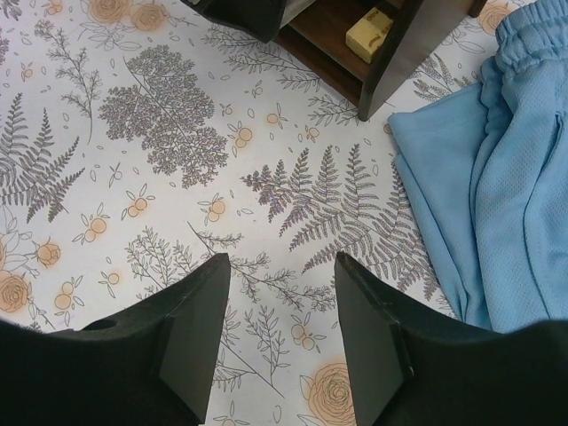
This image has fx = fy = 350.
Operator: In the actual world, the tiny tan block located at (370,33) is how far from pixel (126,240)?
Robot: 21.9 centimeters.
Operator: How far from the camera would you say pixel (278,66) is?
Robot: 27.6 centimeters.
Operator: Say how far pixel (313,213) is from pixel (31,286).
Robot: 22.0 centimeters.
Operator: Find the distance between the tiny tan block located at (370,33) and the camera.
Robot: 20.8 centimeters.
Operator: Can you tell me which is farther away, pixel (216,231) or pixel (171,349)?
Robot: Pixel (216,231).
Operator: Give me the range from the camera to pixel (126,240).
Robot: 26.1 centimeters.
